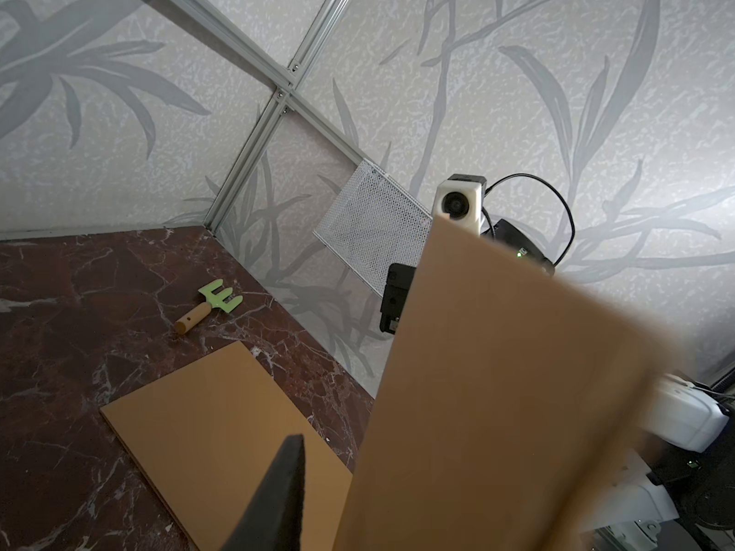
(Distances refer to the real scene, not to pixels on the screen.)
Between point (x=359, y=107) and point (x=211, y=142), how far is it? About 33.9 cm
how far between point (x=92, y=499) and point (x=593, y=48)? About 95.6 cm
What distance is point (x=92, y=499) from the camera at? About 27.6 cm
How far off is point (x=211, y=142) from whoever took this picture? About 65.0 cm
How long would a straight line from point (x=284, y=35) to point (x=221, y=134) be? About 23.3 cm
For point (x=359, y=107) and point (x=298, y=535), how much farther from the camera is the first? About 61.7 cm
